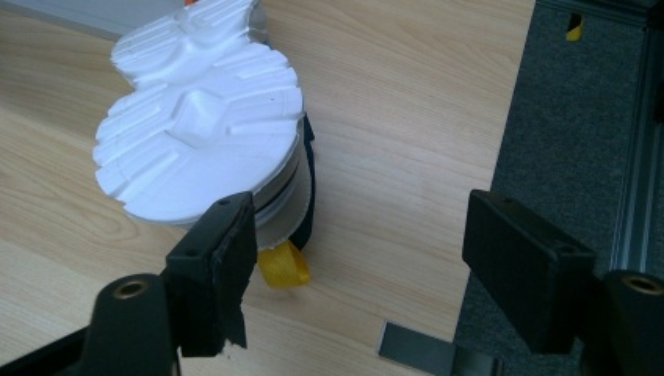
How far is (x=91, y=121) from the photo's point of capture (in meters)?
0.261

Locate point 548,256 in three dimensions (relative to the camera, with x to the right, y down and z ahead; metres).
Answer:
(0.043, 0.014, 0.067)

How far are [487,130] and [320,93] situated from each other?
0.131 meters

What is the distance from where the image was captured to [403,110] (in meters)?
0.262

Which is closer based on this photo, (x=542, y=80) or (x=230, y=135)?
(x=230, y=135)

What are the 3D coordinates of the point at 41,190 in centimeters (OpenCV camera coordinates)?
(-20.8, 0.2, 24.3)

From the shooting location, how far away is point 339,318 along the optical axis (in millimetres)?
214

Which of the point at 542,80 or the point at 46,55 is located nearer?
the point at 46,55

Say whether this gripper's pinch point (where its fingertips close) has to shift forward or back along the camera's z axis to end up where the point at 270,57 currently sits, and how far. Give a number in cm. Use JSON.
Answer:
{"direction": "forward", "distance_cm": 3.3}

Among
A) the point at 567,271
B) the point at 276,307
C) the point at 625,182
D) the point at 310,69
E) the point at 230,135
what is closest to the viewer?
the point at 567,271

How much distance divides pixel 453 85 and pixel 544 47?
1.036 meters

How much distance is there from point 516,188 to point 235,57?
0.935 meters

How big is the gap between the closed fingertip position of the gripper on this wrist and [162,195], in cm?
6.7

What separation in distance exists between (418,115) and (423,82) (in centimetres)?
3.0

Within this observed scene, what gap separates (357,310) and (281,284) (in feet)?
0.188

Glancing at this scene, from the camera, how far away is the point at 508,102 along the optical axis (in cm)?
26.3

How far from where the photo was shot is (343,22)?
28.9 cm

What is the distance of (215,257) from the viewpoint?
0.069 meters

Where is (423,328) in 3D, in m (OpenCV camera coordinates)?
(0.057, 0.088, 0.212)

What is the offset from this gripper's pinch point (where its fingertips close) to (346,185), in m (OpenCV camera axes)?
(0.002, -0.008, 0.130)

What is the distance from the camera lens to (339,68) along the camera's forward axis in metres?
0.275

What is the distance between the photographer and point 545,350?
7.1 centimetres

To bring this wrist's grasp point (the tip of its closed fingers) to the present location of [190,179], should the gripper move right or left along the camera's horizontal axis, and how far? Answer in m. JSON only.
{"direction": "left", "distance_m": 0.058}

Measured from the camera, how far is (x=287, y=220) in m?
0.164

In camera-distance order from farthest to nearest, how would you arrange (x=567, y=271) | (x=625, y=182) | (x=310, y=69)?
1. (x=625, y=182)
2. (x=310, y=69)
3. (x=567, y=271)

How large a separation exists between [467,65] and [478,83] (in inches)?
0.75
